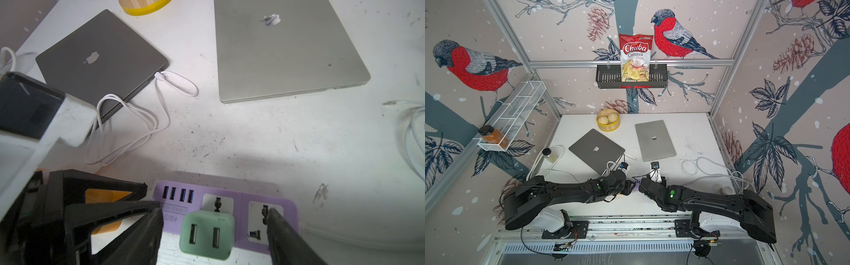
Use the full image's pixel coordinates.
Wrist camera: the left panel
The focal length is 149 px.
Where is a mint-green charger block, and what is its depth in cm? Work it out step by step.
Location: (207, 234)
Edge pixels: (181, 230), (234, 238)
Size in the image = sqrt((234 - 181)^2 + (238 - 230)^2) = 54 px
Real size: about 4.2 cm
Depth = focal length * real size / size in the image = 149 * 4.2 / 54 = 11.6 cm
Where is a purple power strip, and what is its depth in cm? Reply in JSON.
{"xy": [229, 194], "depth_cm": 16.3}
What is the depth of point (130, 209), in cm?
12.8
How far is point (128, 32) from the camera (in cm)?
34.5
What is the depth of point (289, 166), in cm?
19.3
